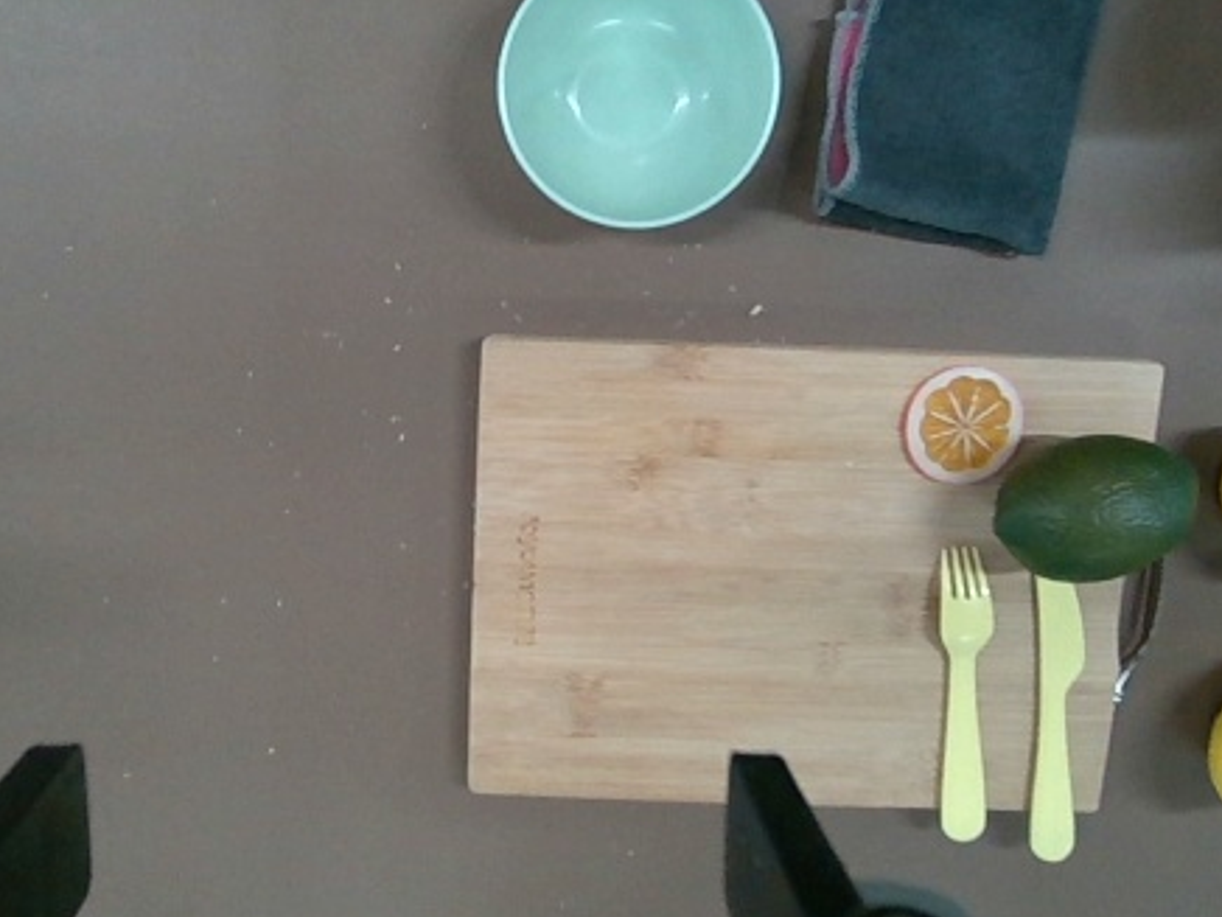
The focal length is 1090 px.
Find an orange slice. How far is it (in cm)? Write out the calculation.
Position in the image: (965, 413)
Endpoints: (903, 424), (1021, 424)
Apparent span = 1021 − 903 = 118 px
Real span ≈ 5.6 cm
Depth = focal length × real span ÷ apparent span = 1090 × 5.6 ÷ 118 = 51.7 cm
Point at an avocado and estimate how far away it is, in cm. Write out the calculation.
Position in the image: (1088, 506)
Endpoints: (1095, 436), (1095, 579)
Apparent span = 579 − 436 = 143 px
Real span ≈ 6.3 cm
Depth = focal length × real span ÷ apparent span = 1090 × 6.3 ÷ 143 = 48.0 cm
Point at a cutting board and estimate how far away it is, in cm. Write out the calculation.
Position in the image: (710, 525)
Endpoints: (806, 791), (821, 348)
Apparent span = √((821 − 806)² + (791 − 348)²) = 443 px
Real span ≈ 23.1 cm
Depth = focal length × real span ÷ apparent span = 1090 × 23.1 ÷ 443 = 56.8 cm
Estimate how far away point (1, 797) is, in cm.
13.1
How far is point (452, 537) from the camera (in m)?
0.552
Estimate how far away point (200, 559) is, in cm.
55.7
